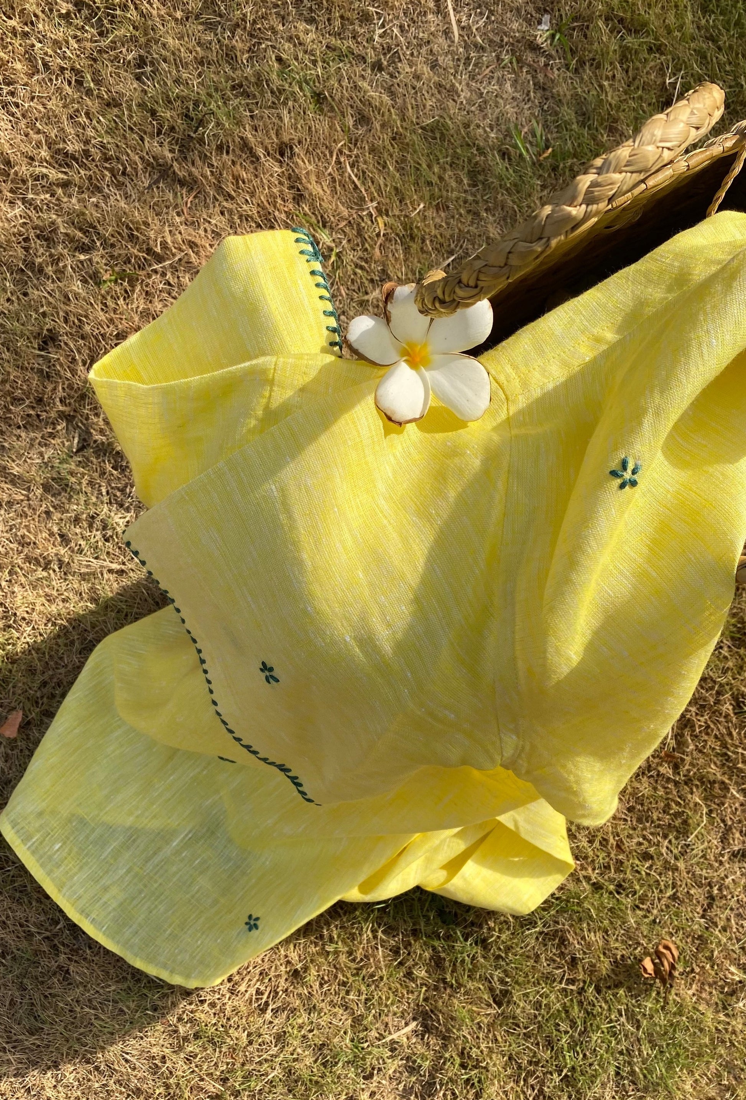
[request] Tell me how wide the plumeria petal at (460,385) is. In metres, please.
[reply] 0.026 metres.
[request] Can you tell whether the white plumeria flower at (424,356) is broader than 0.03 metres?
[reply] Yes.
[request] What's the grasp width for the braided straw handle at (576,205) in metres?
[reply] 0.020 metres.
[request] How far is the braided straw handle at (576,205) from me, looking through this camera in metres?
[reply] 0.440 metres.
